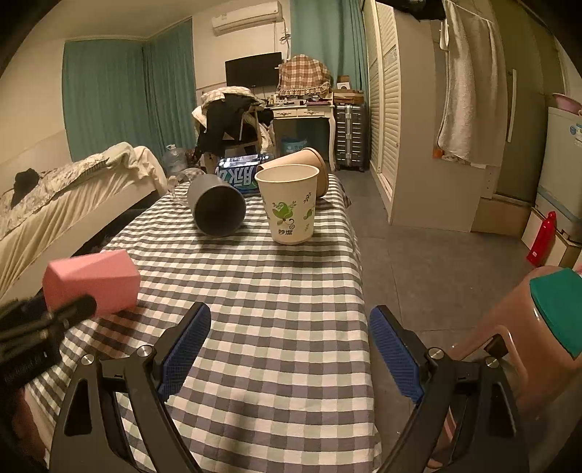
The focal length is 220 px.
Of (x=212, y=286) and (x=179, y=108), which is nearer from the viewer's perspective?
(x=212, y=286)

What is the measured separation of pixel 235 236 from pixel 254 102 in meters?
1.728

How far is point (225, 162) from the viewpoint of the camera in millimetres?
391

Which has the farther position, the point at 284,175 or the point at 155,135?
the point at 155,135

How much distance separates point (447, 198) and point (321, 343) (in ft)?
4.415

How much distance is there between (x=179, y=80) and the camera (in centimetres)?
235.6

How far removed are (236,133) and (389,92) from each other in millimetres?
1205

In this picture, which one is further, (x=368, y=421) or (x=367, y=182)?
(x=367, y=182)

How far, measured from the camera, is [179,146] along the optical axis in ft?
9.680

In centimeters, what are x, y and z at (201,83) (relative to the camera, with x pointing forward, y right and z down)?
(235.0, -125.7, -223.9)

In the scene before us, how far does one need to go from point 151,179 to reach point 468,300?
205.5 cm

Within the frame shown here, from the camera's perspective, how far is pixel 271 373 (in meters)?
0.139

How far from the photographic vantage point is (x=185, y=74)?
2294 millimetres

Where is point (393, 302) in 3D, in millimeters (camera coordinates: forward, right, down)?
(813, 407, 235)

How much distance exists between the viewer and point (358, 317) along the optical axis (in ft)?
0.572

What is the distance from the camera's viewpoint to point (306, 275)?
221mm

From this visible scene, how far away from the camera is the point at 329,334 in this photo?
0.163 metres

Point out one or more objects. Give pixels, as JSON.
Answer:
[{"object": "pink stool", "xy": [527, 327]}, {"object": "pink cup", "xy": [95, 280]}]
